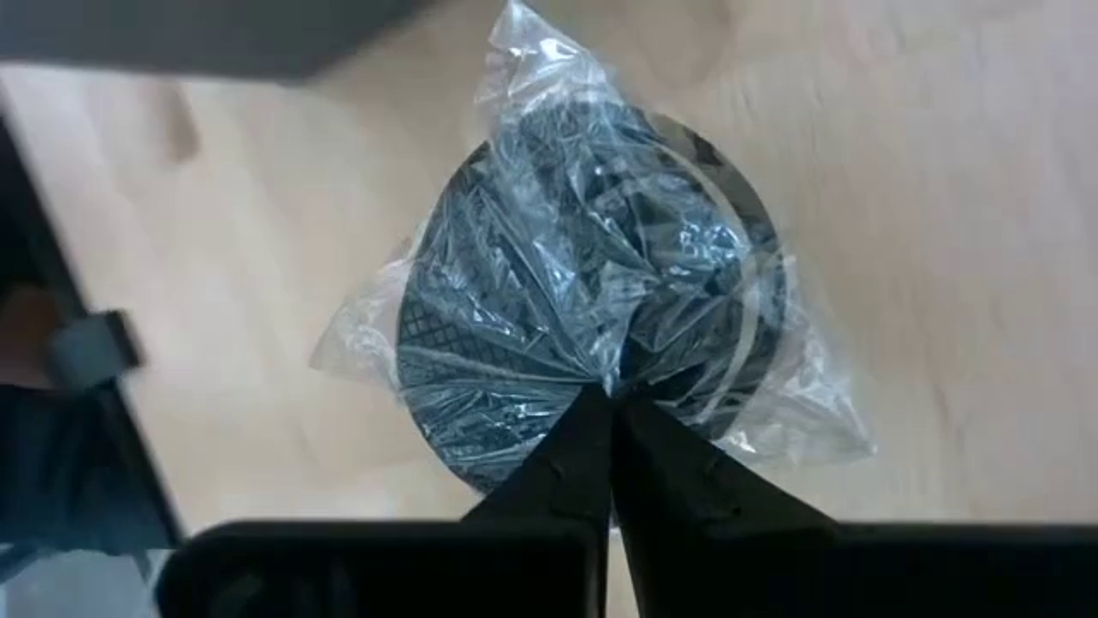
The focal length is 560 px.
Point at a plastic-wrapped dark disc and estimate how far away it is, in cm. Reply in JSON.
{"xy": [601, 251], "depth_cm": 11.2}
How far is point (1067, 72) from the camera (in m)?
0.110
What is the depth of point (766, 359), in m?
0.115
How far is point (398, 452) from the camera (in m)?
0.193
